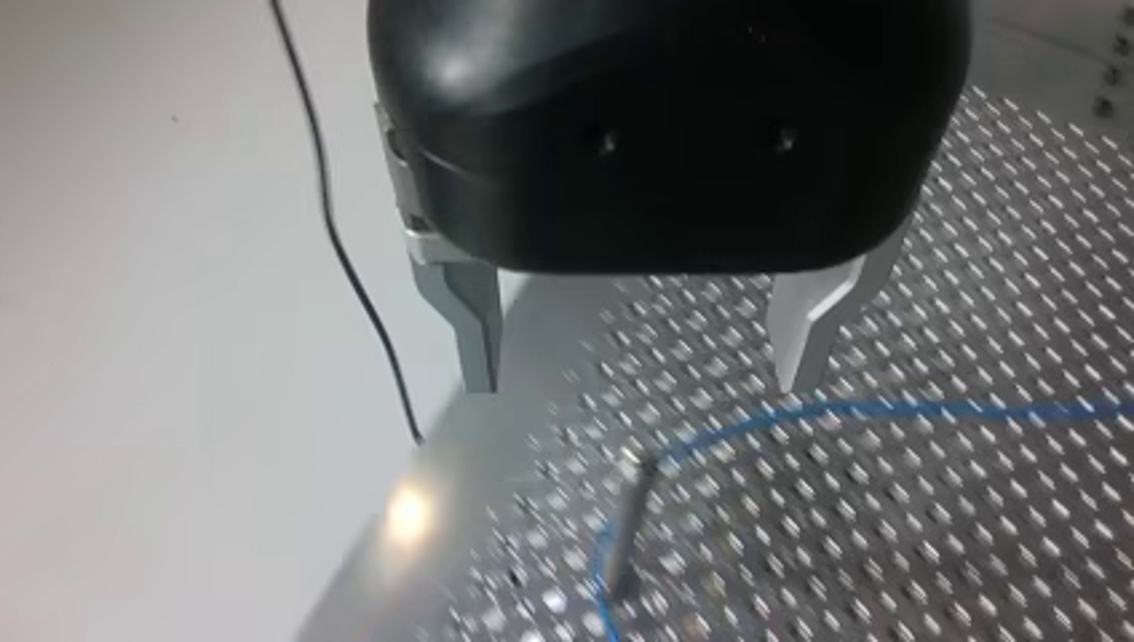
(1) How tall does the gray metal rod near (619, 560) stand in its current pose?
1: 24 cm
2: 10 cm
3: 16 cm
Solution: 3
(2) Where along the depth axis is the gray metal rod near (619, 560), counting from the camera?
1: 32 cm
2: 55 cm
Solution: 1
